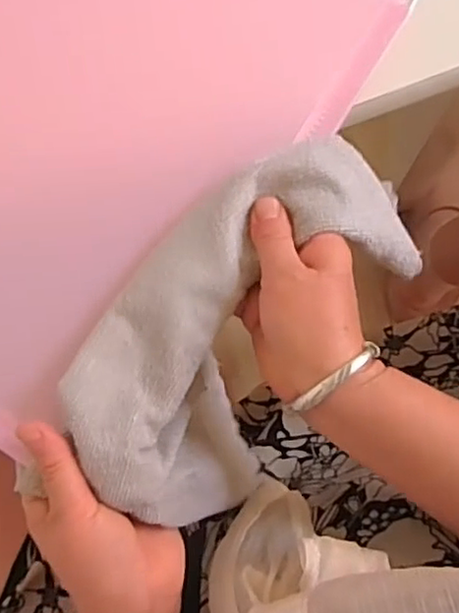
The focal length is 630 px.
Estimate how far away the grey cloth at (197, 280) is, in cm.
34.4
